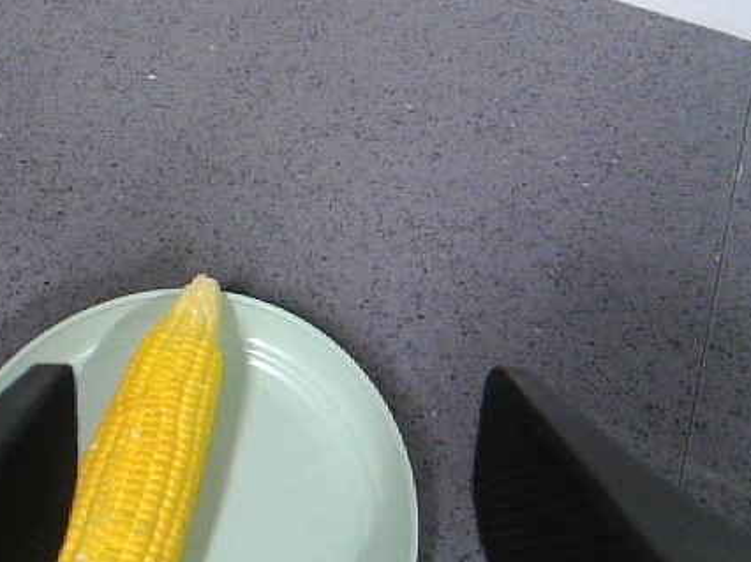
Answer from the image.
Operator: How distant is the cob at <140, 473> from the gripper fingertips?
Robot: 22.7 centimetres
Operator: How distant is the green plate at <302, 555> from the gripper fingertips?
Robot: 24.4 centimetres
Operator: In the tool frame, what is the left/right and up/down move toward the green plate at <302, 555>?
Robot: 1.0 centimetres right, 17.7 centimetres down
